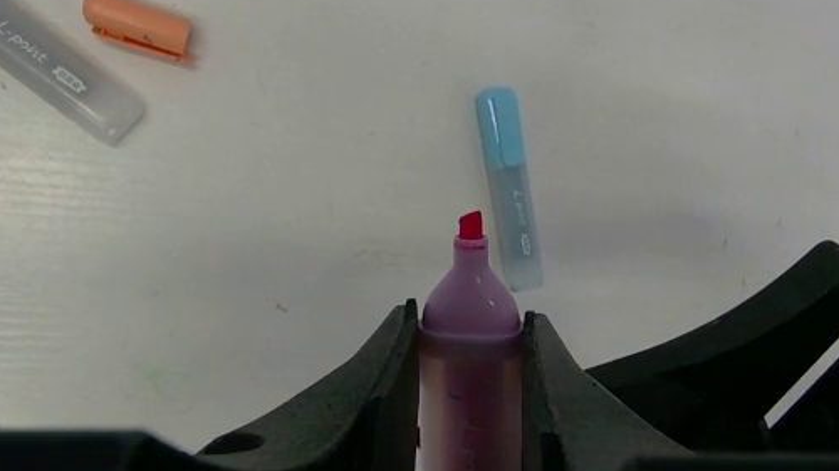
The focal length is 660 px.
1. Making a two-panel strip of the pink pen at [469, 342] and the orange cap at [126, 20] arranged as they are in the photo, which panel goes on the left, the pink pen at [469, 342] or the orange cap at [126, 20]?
the orange cap
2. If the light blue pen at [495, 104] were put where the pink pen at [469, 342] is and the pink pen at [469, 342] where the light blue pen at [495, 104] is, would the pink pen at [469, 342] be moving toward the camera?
no
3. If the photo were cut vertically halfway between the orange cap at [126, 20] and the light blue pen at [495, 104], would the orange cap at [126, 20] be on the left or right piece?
left
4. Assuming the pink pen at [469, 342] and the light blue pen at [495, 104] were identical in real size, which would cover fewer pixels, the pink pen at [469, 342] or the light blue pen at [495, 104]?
the light blue pen
